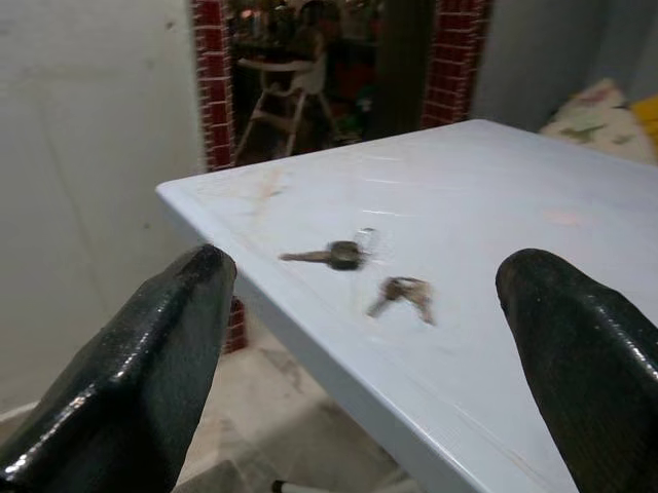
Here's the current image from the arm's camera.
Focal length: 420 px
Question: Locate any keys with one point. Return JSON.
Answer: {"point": [335, 255]}

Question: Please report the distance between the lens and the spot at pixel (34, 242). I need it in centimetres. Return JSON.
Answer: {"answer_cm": 84.9}

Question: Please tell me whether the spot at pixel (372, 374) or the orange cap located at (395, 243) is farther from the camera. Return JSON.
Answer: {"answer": null}

